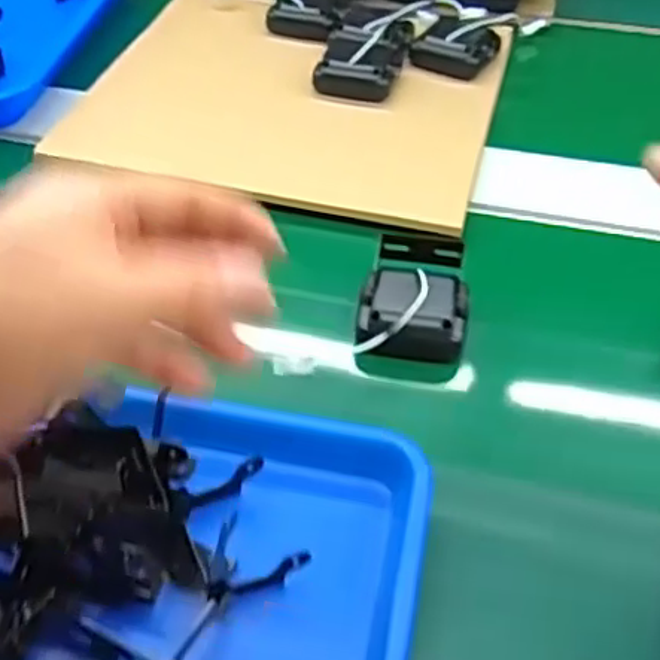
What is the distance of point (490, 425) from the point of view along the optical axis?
0.53 metres

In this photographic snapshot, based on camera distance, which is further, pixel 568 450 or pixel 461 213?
pixel 461 213

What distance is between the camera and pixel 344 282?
1.899 ft

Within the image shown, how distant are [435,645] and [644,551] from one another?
0.434 feet

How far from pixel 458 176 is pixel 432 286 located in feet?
0.51

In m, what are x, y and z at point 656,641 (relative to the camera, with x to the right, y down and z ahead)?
(0.175, 0.167, 0.455)

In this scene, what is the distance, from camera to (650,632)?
1.505 feet

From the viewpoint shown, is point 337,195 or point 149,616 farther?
point 337,195

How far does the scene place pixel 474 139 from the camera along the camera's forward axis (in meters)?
0.72

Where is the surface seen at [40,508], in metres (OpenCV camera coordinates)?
(-0.130, 0.080, 0.370)

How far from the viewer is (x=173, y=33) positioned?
823 millimetres

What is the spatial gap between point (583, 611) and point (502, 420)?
0.394 feet

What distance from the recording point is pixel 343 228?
0.58 meters

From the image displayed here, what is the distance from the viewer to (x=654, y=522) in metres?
0.48

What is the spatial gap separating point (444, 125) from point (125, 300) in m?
0.55

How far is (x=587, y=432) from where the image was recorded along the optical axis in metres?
0.52

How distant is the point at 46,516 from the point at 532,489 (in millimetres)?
291

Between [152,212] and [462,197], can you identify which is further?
[462,197]

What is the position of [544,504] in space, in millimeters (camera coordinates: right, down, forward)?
(130, 106, 512)

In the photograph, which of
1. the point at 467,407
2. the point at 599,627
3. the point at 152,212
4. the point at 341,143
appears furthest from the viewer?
the point at 341,143

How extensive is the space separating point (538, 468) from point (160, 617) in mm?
245

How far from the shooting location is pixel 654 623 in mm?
459

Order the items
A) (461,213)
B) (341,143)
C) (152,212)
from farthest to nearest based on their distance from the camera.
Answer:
(341,143), (461,213), (152,212)
